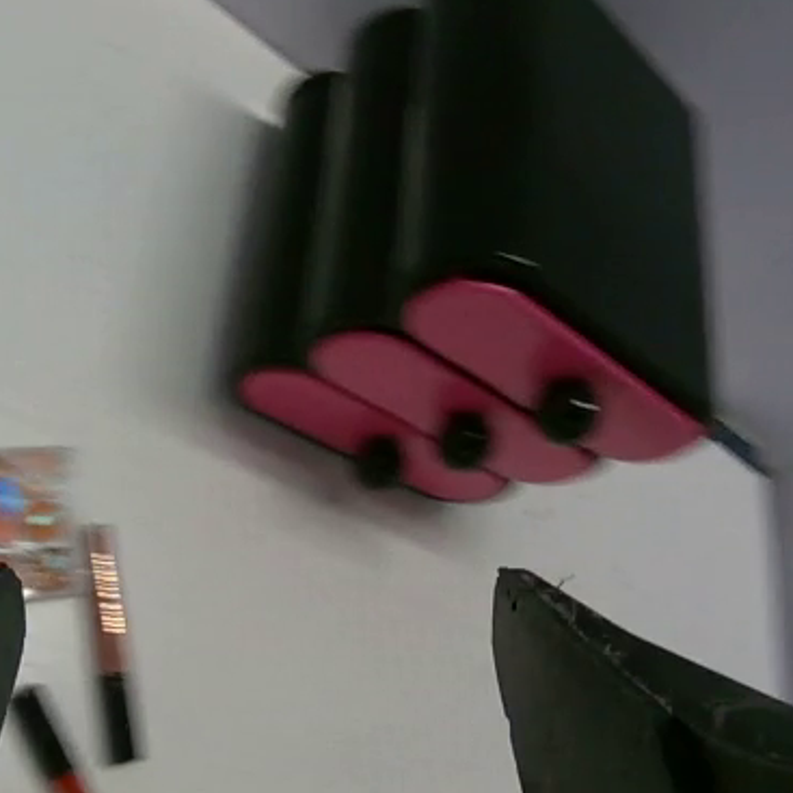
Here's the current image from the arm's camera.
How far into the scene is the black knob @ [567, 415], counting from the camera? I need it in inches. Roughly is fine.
Roughly 14 inches.
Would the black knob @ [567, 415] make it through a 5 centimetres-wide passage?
yes
